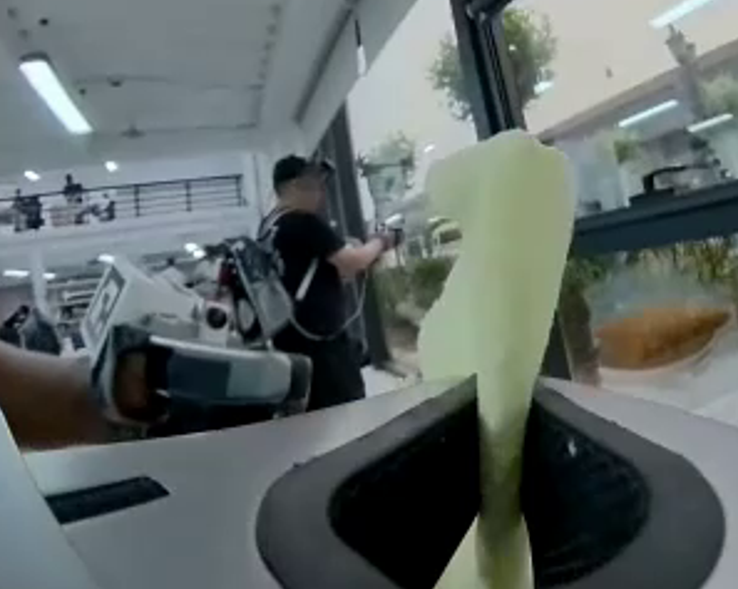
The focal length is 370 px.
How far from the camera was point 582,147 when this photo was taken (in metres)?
0.799

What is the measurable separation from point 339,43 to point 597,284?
6.997 ft

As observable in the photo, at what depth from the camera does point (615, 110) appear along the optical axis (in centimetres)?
67.1

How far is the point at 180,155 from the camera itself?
12.342ft

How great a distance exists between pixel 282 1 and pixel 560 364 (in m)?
2.727

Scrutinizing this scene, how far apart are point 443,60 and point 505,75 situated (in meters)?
0.401

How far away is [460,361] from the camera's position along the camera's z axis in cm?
11.9

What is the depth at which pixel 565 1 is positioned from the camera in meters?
0.679

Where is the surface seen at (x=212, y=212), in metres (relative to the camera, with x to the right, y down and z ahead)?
(-1.621, -0.766, 3.890)

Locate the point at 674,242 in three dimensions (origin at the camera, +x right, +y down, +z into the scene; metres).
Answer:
(0.630, -0.081, 0.609)

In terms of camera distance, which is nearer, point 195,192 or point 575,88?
point 575,88

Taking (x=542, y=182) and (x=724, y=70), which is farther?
(x=724, y=70)

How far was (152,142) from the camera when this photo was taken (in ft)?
12.035

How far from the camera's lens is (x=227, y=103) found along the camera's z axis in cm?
352.7

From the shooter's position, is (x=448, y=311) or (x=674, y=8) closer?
(x=448, y=311)

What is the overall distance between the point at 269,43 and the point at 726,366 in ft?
11.203

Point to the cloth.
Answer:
[500, 287]

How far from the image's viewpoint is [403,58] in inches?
60.03
